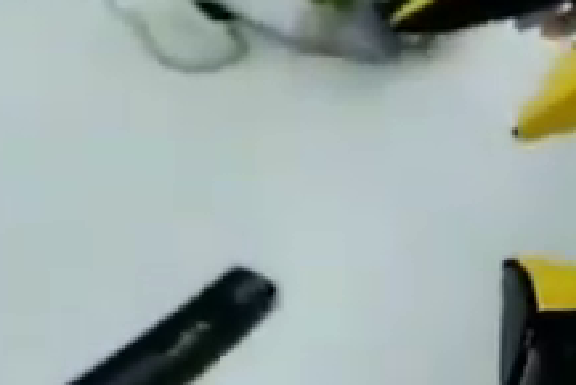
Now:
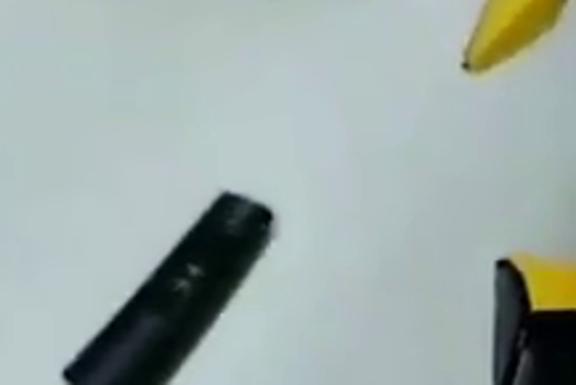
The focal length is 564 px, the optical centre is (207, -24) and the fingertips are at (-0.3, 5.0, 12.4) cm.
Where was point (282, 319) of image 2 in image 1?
[271, 377]
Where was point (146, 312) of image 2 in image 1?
[149, 352]
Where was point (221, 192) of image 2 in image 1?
[233, 266]
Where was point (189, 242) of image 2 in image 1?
[197, 303]
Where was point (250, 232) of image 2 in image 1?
[255, 302]
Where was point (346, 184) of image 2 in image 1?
[354, 270]
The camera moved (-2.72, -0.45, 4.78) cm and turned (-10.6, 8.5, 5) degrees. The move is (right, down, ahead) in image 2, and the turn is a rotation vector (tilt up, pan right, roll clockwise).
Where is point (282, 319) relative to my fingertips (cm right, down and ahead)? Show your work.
Same point in image 1: (271, 377)
Lens distortion: too large to triangulate
Estimated depth ≈ 25.0 cm
Right of the camera ≈ 3.9 cm
Down from the camera ≈ 17.7 cm
Offset = (right, down, depth) - fingertips = (3.9, 17.7, 25.0) - (-0.3, 5.0, 12.4) = (4.2, 12.7, 12.6) cm
Is that point where the fingertips would close? no
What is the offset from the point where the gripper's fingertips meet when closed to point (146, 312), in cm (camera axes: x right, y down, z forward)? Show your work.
Same point in image 1: (149, 352)
Lens distortion: too large to triangulate
Estimated depth ≈ 24.3 cm
Right of the camera ≈ -3.0 cm
Down from the camera ≈ 16.7 cm
Offset = (right, down, depth) - fingertips = (-3.0, 16.7, 24.3) - (-0.3, 5.0, 12.4) = (-2.7, 11.7, 11.9) cm
Is that point where the fingertips would close? no
